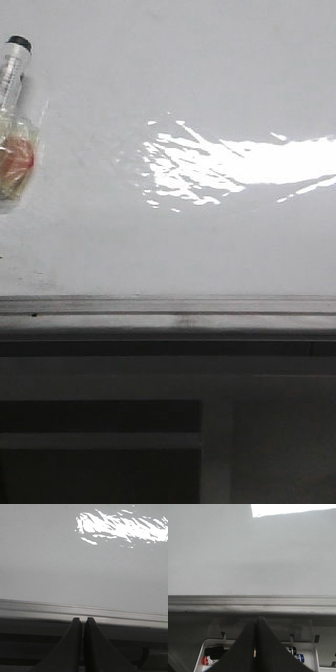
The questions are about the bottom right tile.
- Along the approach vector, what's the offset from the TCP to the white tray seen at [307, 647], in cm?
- 14.6 cm or so.
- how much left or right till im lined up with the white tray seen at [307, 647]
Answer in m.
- Looks like 0.089 m to the right.
